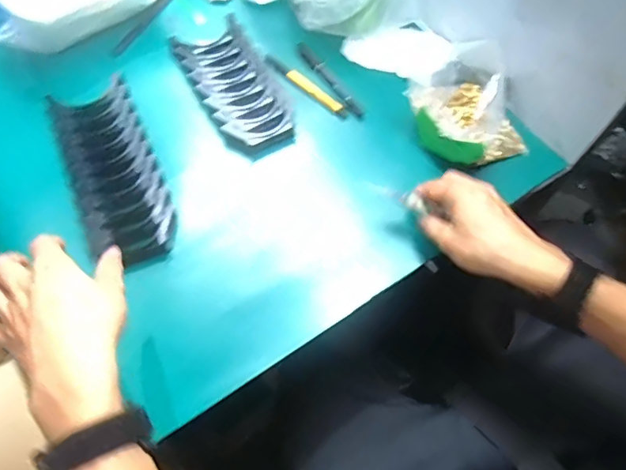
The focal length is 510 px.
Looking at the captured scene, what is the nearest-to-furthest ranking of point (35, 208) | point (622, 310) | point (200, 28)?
point (622, 310) → point (35, 208) → point (200, 28)

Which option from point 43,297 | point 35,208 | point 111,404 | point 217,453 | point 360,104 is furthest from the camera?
point 217,453

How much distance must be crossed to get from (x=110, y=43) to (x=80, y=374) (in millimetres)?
489

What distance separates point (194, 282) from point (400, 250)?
8.67 inches

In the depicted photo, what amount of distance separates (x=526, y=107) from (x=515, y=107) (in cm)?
1.4

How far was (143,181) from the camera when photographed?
54.6 cm

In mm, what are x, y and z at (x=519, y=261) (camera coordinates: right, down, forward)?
(169, 22, 416)

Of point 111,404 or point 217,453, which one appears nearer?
point 111,404

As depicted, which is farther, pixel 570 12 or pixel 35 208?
pixel 35 208

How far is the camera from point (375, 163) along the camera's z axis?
0.592 metres

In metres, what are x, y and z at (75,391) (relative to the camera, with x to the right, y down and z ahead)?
(-0.144, 0.095, 0.307)

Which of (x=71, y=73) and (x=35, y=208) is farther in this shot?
(x=71, y=73)

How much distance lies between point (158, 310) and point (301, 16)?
1.384 ft

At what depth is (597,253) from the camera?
113.6cm

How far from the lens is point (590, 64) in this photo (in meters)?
0.503

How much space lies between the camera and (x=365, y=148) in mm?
600

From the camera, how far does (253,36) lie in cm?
66.7

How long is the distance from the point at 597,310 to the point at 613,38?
0.255 m

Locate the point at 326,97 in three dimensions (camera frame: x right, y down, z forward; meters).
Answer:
(0.017, -0.167, 0.617)

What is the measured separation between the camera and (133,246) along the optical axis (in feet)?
1.689

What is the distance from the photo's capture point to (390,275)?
536 mm

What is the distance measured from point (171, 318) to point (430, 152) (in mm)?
338

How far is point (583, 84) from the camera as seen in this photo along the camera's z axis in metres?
0.522
